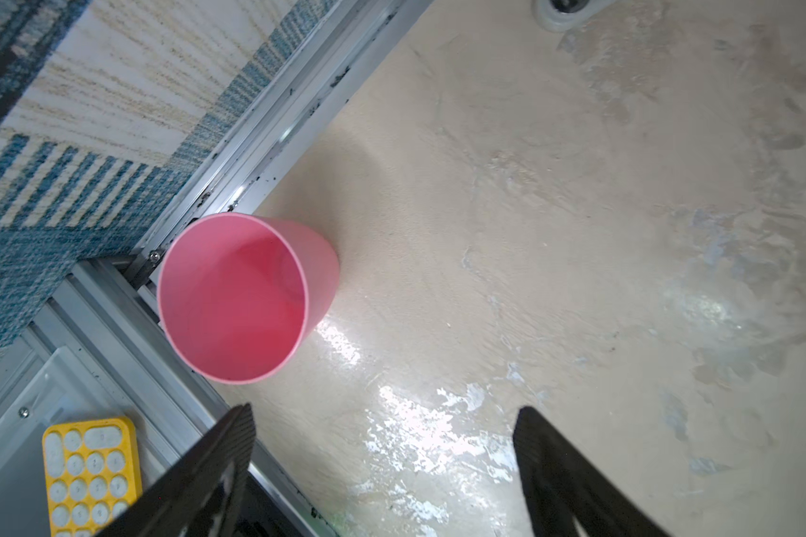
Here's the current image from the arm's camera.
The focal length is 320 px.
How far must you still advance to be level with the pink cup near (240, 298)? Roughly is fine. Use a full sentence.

Ignoring sideways offset, the pink cup near (240, 298) is ahead of the fingertips along the approach axis by 4 inches.

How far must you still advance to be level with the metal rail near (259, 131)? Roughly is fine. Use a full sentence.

Ignoring sideways offset, the metal rail near (259, 131) is ahead of the fingertips along the approach axis by 10 inches.

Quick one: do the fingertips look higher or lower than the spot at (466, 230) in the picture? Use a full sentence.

In the picture, the fingertips appear lower than the spot at (466, 230).

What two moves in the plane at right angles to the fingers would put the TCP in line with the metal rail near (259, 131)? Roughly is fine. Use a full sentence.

To center the metal rail near (259, 131) on the tool axis, the gripper moves 5 inches to the left and 2 inches up.

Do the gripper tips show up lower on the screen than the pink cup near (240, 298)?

Yes.

